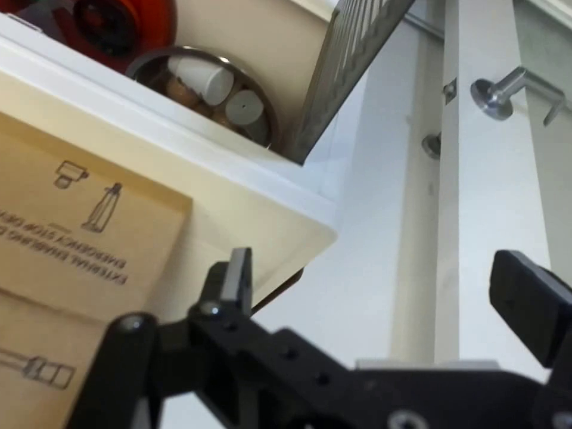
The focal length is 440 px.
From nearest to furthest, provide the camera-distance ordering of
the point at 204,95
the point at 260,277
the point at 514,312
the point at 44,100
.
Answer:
1. the point at 514,312
2. the point at 44,100
3. the point at 260,277
4. the point at 204,95

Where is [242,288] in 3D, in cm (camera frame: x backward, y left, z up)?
(-13.1, 1.3, -2.2)

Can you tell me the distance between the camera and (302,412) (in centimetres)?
8.1

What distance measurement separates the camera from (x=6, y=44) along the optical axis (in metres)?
0.24

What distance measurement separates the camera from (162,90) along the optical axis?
20.49 inches

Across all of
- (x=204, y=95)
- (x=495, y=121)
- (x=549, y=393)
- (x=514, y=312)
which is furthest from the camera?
(x=495, y=121)

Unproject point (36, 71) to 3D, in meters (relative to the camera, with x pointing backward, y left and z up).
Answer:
(-0.239, 0.136, 0.078)

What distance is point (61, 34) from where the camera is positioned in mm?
511

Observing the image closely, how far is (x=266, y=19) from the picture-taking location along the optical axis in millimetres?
459

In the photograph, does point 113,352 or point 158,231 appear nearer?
point 113,352

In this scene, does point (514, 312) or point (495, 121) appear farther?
point (495, 121)

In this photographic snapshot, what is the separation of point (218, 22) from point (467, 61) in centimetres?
57.5

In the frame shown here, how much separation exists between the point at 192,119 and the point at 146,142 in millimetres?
35

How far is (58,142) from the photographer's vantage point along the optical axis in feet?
0.84

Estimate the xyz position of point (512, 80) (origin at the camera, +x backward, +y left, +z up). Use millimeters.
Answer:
(-779, -402, 238)

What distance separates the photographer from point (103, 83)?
0.834 feet

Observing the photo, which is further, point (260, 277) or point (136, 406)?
point (260, 277)

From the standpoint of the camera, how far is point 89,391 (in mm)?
87

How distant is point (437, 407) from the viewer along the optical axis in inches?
3.35

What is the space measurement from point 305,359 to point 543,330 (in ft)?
0.27

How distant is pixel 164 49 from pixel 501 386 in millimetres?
455

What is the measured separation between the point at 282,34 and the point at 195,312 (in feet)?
1.36

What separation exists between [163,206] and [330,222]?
0.10 m
